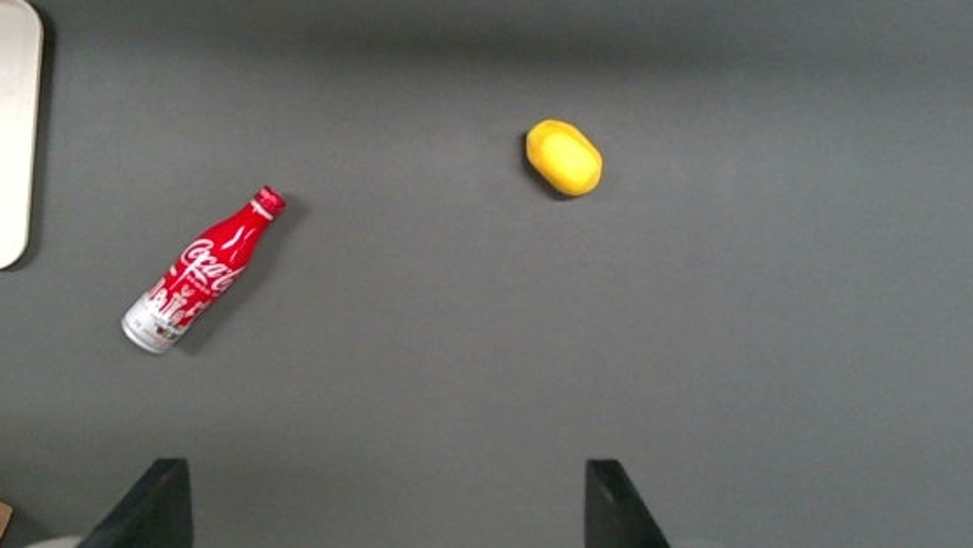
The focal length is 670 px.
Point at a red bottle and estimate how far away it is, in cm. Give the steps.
Position in the image: (215, 259)
Edges: (134, 342), (278, 195)
Span in the image = √((278 − 134)² + (342 − 195)²) = 206 px
Actual span ≈ 19.3 cm
Distance from the camera = focal length × actual span / span in the image = 670 × 19.3 / 206 = 62.8 cm
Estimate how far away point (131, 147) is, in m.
0.666
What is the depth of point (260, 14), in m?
0.663
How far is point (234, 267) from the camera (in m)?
0.636
